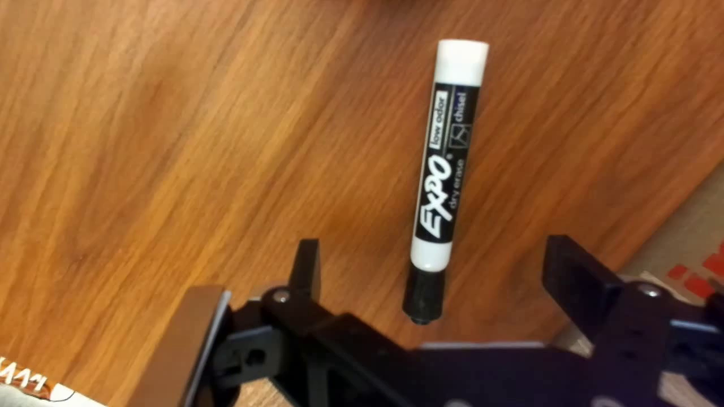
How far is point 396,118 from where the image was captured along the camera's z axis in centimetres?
17.0

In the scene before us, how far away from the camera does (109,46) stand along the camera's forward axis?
0.538ft

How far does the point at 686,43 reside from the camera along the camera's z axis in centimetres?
15.8

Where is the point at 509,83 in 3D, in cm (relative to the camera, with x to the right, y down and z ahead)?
(5.9, -4.8, 16.5)

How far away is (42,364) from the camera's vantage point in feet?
0.698

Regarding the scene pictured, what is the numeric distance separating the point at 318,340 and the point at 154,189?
0.423ft

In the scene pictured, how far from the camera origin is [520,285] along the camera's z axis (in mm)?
193

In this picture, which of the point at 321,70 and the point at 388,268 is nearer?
the point at 321,70

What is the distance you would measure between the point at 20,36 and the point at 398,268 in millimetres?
181

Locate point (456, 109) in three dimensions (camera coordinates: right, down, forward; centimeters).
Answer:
(3.6, -3.6, 15.7)

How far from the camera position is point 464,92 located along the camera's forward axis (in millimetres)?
155

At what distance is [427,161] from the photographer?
0.547ft

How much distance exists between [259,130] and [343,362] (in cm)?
11.6

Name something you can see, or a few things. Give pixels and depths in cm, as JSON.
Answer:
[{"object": "marker", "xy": [444, 164], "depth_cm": 16.3}]

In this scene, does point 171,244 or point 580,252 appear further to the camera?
point 171,244

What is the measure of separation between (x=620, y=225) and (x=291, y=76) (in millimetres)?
154

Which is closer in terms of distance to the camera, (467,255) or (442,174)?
(442,174)

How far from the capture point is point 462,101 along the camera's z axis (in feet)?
0.512
